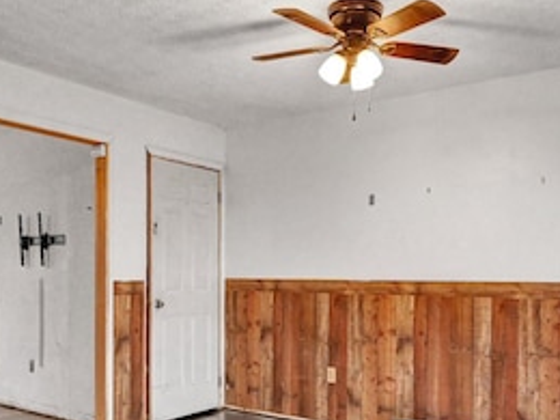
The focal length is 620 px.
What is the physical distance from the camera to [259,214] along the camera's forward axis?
5567 mm

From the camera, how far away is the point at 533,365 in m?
4.00

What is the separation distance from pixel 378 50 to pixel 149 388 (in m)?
3.14

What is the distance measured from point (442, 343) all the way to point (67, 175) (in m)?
3.50

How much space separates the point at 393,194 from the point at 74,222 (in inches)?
108

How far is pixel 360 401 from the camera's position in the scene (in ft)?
15.5

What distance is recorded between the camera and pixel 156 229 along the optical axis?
201 inches

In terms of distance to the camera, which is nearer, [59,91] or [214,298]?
[59,91]

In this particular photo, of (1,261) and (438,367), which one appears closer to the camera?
(438,367)

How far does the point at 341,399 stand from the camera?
485 cm

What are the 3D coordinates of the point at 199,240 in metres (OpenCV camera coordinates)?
(-0.71, 0.30, 5.50)

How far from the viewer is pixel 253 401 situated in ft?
17.6

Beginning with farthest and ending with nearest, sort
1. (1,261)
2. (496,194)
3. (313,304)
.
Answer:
(1,261) → (313,304) → (496,194)

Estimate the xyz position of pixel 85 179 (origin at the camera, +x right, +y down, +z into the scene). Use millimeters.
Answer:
(-1663, -222, 5436)

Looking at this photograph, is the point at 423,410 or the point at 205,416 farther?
the point at 205,416

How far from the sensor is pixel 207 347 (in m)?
5.46

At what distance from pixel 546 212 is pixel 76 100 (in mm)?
3323

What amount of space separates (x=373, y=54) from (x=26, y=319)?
4.31m

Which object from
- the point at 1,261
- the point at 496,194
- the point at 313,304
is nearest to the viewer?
the point at 496,194

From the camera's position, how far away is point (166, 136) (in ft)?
17.3

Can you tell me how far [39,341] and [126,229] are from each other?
1.62m

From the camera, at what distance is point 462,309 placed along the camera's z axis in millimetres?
4362

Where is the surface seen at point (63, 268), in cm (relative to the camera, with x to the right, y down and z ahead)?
(-191, 54, 550)
